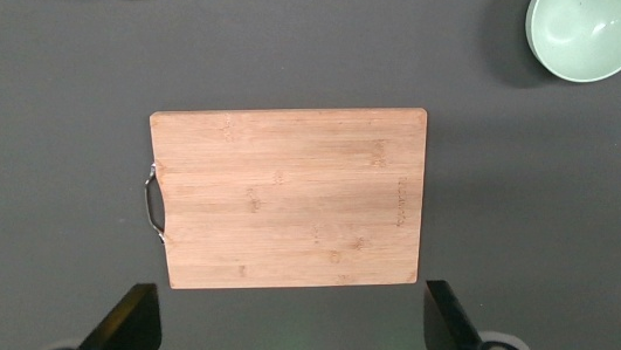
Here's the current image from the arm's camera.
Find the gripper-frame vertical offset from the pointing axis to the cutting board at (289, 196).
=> Down 4.4 cm.
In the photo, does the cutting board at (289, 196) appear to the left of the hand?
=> Yes.
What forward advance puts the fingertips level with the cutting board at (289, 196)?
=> 40.3 cm.
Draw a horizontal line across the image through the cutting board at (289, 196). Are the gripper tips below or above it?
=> Below.
